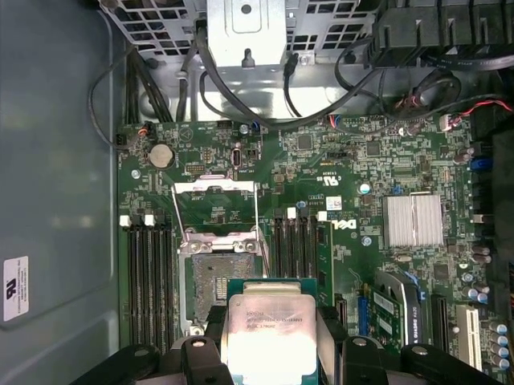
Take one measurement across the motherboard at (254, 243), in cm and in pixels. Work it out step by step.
True size ≈ 30.5 cm
Opposite edges: (118, 240), (489, 250)
Size in the image = √((489 − 118)² + (250 − 240)²) = 371 px
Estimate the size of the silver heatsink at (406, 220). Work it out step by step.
True size ≈ 4.6 cm
Opposite edges: (385, 221), (441, 219)
Size in the image = √((441 − 385)² + (221 − 219)²) = 56 px
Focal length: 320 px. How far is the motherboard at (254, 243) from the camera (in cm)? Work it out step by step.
Depth = focal length × true size / size in the image = 320 × 30.5 / 371 = 26.3 cm
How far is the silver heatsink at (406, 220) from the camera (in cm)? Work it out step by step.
Depth = focal length × true size / size in the image = 320 × 4.6 / 56 = 26.3 cm
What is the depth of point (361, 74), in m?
0.288
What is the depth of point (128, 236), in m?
0.267
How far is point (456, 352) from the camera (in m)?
0.258
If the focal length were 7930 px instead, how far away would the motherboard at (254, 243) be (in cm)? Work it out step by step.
Depth = focal length × true size / size in the image = 7930 × 30.5 / 371 = 651.9 cm
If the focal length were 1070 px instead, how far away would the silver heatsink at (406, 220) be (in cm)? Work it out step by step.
Depth = focal length × true size / size in the image = 1070 × 4.6 / 56 = 87.9 cm
